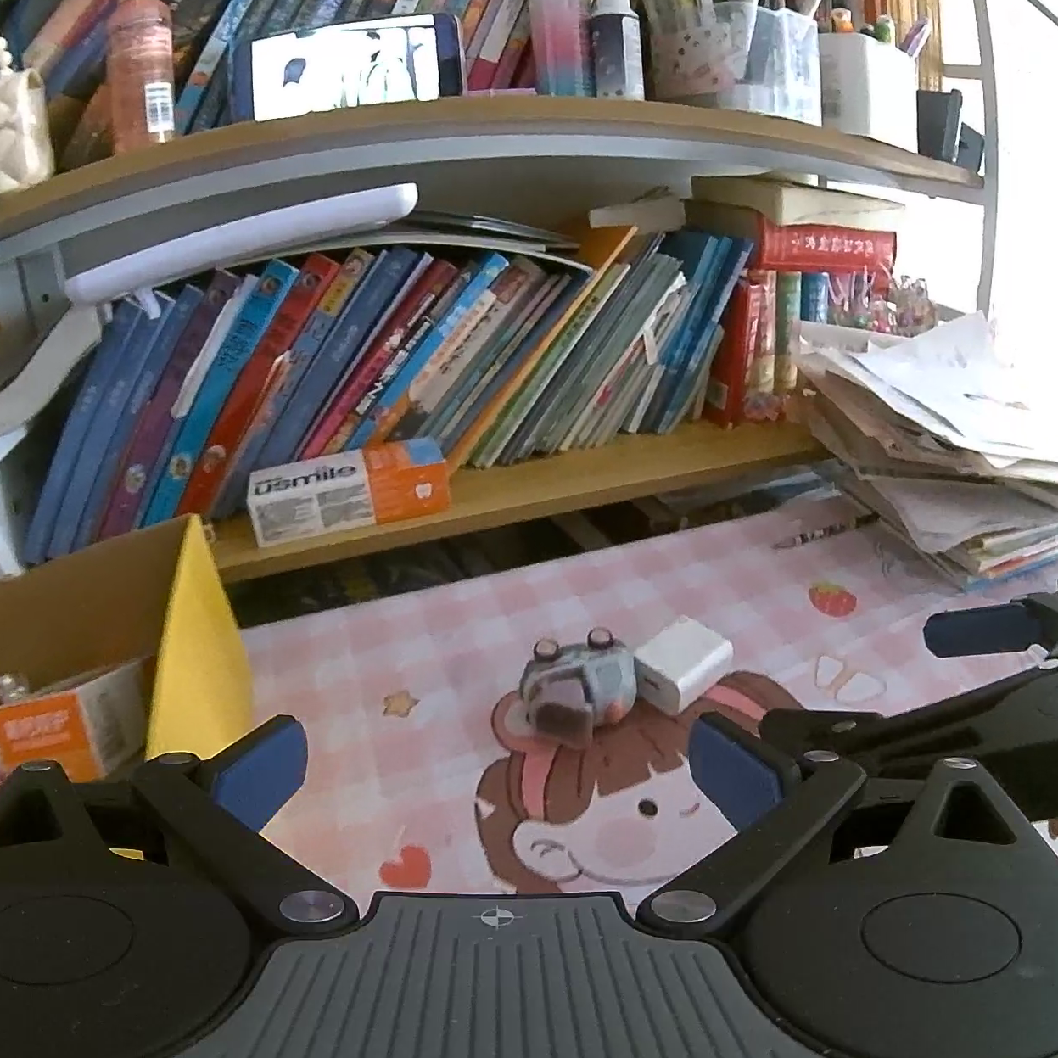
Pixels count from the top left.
What depth would a depth sensor at the camera report for the bookshelf at (636, 467) in mm? Reply in plain English.
Answer: 515 millimetres or so.
What's the orange carton at (377, 485)'s width in mm? Reply in plain English.
Answer: About 56 millimetres across.
Quick one: depth of the yellow cardboard box at (142, 592) in mm? Reply in plain English.
Answer: About 329 millimetres from the camera.
Taking depth into account, what's the distance between the bookshelf at (636, 467) and the orange carton at (377, 485) in mm? Reply in plain English.
Answer: Just about 215 millimetres.
How far does the orange carton at (377, 485) extend at its longest in mm? Reply in plain English.
Answer: Probably 145 millimetres.
